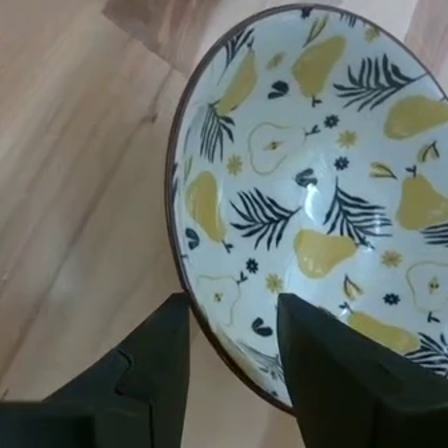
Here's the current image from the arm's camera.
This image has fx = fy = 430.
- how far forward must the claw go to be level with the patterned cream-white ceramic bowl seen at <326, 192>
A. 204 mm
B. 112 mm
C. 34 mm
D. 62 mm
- D. 62 mm
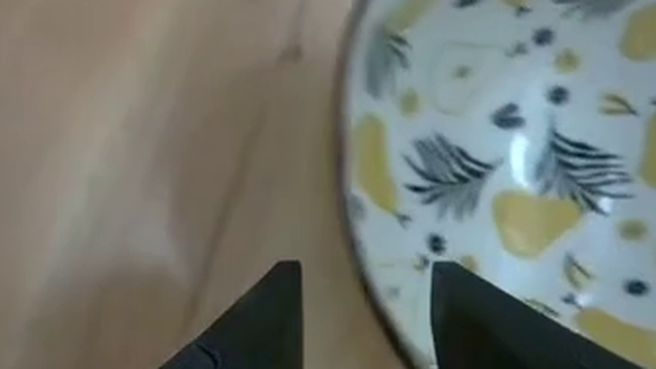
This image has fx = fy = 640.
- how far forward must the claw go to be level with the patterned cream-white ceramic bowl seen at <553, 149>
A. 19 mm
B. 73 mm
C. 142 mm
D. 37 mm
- B. 73 mm
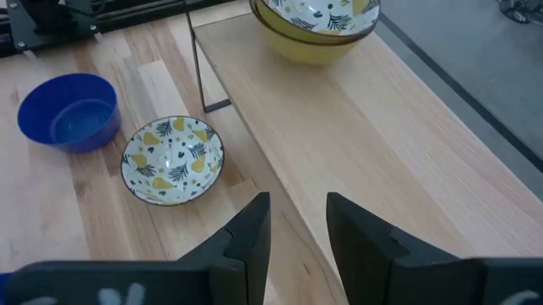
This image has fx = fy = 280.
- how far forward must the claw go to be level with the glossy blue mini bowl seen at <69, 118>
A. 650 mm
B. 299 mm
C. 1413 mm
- B. 299 mm
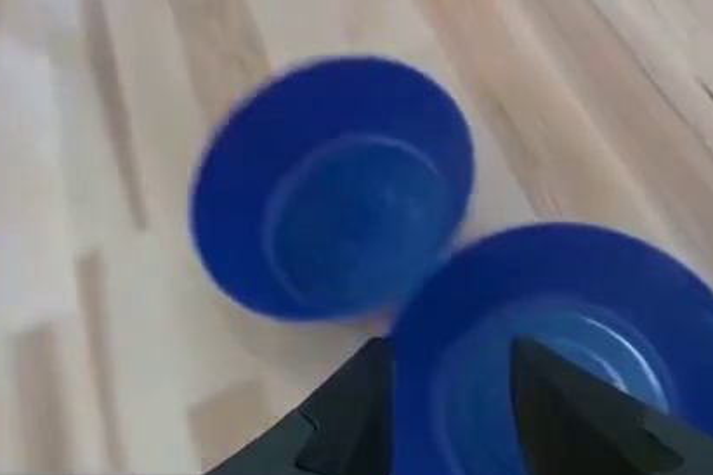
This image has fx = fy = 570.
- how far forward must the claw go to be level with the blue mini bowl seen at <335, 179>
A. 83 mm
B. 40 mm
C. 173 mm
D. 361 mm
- C. 173 mm
